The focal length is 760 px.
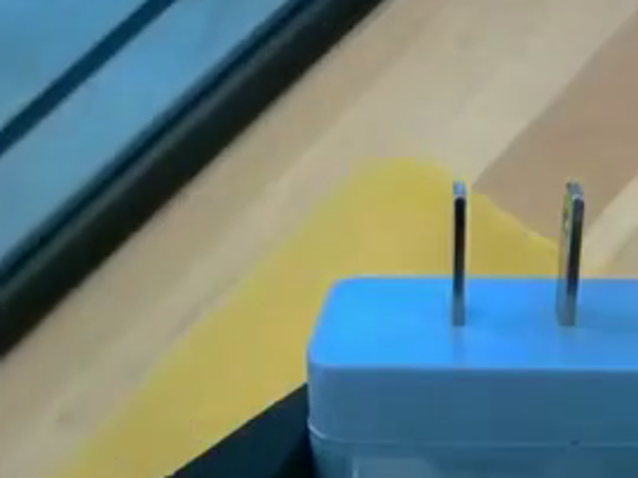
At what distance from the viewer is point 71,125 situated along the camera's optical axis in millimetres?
1694

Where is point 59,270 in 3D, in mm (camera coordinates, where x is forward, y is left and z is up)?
(311, 99, -13)

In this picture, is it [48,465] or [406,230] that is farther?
[48,465]

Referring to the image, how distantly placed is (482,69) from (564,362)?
0.840 ft

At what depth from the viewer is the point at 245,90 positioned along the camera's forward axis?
32.9 cm

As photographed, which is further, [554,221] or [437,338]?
[554,221]

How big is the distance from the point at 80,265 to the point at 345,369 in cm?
25.6

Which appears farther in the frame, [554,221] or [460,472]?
[554,221]

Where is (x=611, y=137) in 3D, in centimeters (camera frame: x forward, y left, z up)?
(27.7, -11.0, 3.9)

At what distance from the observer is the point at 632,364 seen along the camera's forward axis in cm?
7.3

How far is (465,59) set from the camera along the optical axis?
31.9cm

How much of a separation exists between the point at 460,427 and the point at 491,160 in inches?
8.79

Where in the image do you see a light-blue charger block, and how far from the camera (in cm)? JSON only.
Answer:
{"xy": [514, 364], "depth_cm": 7.5}

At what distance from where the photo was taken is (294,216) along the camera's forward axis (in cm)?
30.2

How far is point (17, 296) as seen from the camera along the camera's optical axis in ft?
1.004

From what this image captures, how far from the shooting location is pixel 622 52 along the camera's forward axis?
0.296 m

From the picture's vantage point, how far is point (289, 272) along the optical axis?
0.222m

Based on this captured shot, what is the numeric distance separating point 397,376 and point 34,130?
176.5cm
